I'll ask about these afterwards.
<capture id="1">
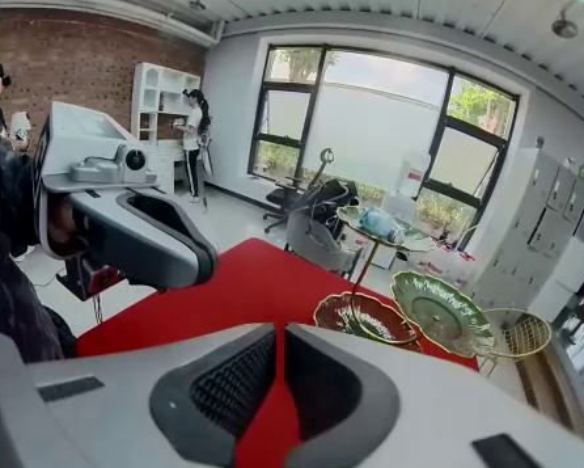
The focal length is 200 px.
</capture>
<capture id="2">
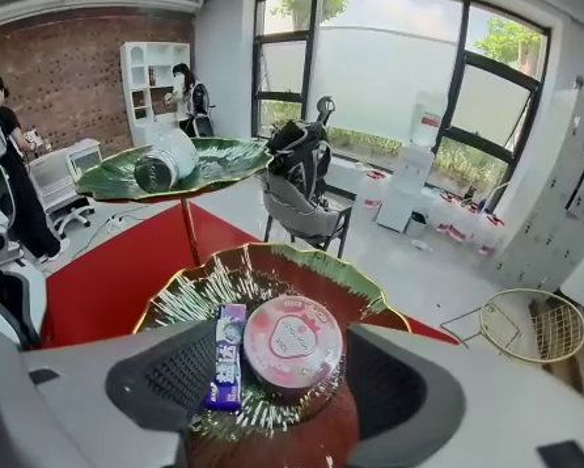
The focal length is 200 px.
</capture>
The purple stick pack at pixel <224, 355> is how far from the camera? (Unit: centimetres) 12.2
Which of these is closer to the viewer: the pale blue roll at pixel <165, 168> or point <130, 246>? pale blue roll at pixel <165, 168>
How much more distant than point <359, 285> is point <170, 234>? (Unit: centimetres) 30.2
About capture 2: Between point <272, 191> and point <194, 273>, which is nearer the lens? point <194, 273>
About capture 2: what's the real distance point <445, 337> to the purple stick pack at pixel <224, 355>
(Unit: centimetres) 42.1
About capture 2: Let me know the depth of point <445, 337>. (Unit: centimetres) 31.7
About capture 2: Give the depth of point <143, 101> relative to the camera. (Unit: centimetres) 217.6
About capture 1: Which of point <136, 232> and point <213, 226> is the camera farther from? point <213, 226>
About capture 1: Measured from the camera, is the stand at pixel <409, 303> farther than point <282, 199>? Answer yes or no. no
